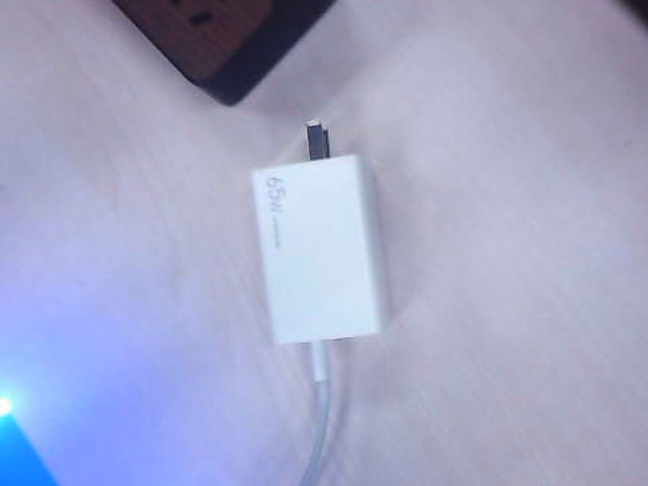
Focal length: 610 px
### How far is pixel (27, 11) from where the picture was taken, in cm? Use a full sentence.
The estimated depth of pixel (27, 11) from the camera is 28.9 cm.

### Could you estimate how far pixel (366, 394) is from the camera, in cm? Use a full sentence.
Pixel (366, 394) lies at roughly 25.7 cm from the camera.

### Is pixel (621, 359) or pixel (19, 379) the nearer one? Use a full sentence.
In the comparison between pixel (621, 359) and pixel (19, 379), the closer to the camera is pixel (621, 359).

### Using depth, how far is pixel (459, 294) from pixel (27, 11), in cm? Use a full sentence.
The segment joining pixel (459, 294) and pixel (27, 11) has a length of 23.4 cm.

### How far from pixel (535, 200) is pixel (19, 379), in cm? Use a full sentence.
The Euclidean distance from pixel (19, 379) to pixel (535, 200) measures 24.5 cm.

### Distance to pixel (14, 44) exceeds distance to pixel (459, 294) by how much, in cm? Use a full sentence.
Along the optical axis, pixel (14, 44) is offset behind pixel (459, 294) by 4.1 cm.

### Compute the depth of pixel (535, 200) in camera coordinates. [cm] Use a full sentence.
The camera's distance to pixel (535, 200) comes out to 24.3 cm.

